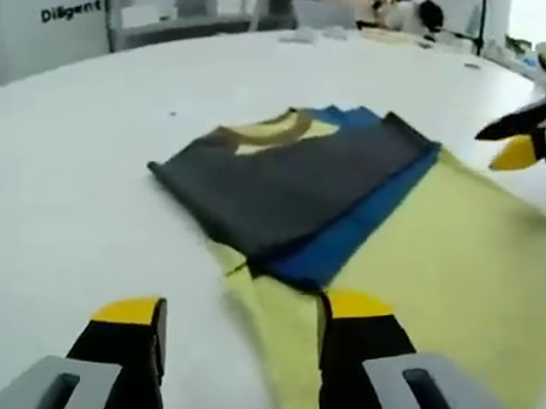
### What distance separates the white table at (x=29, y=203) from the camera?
226 millimetres

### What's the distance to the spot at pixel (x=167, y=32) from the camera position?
2072 millimetres

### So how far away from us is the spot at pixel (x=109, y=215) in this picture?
232 millimetres

